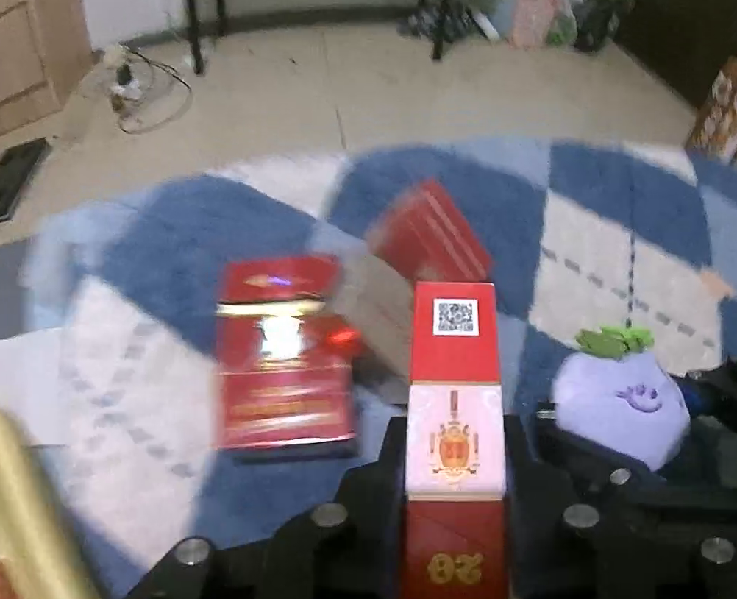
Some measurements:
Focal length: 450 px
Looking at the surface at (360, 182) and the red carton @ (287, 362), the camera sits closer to the red carton @ (287, 362).
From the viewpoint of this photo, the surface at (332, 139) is 1196 millimetres away.
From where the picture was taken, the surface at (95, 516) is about 176 millimetres away.
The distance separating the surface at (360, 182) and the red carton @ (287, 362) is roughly 142 millimetres.
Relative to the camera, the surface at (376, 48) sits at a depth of 1589 millimetres.
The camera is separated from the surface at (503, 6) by 1622 millimetres.
